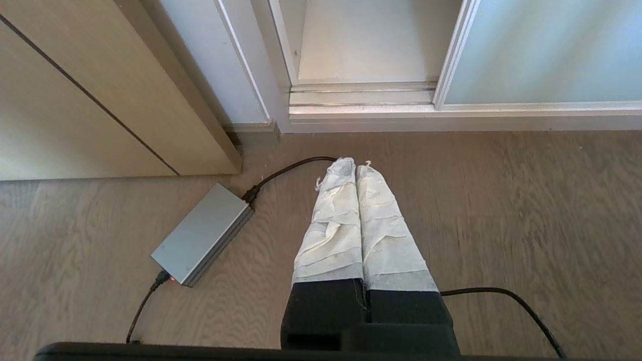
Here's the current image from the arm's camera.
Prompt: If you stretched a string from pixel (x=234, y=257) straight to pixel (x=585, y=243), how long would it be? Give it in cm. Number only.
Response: 74.5

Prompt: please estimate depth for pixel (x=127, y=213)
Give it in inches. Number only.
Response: 31.2

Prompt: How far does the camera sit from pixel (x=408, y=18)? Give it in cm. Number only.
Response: 89.6

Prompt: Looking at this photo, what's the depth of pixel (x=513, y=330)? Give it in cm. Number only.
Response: 62.5

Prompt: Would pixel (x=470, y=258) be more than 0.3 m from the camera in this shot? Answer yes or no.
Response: yes

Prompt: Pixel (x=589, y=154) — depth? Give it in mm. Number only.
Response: 764

